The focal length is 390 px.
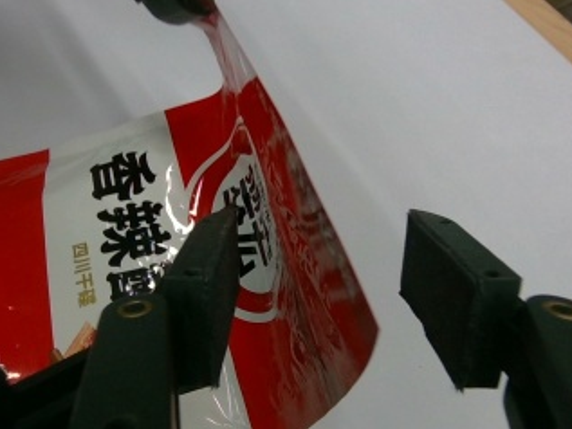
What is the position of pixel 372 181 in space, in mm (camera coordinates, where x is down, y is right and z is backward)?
(-19, 50, -226)

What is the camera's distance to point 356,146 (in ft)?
0.77

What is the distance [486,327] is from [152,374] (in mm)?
58

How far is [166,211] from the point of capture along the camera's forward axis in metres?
0.18

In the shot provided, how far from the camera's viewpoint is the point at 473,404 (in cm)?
18.2

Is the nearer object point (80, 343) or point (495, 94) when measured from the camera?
point (80, 343)

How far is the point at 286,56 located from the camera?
0.26m

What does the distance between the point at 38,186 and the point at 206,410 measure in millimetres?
122

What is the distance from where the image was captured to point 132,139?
201mm

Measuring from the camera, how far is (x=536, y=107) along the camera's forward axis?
0.925 ft

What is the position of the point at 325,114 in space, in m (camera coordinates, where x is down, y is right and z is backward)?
(-0.062, 0.024, -0.241)

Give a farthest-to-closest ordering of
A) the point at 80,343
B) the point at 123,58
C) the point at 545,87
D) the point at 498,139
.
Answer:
the point at 545,87
the point at 498,139
the point at 123,58
the point at 80,343

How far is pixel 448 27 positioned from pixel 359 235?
0.20 m

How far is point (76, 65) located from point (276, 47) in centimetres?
12.2

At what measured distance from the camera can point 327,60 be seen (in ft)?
0.86

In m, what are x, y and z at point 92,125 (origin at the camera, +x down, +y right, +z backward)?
(-0.048, -0.103, -0.208)

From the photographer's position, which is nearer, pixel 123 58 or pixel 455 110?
pixel 123 58

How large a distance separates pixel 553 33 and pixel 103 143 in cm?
40.1

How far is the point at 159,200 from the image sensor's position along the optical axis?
0.18 m

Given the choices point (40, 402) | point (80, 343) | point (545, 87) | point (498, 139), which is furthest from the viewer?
point (545, 87)

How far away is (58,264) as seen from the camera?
0.16 m

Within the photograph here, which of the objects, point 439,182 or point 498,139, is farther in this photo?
point 498,139

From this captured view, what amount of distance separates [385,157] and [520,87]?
0.14m
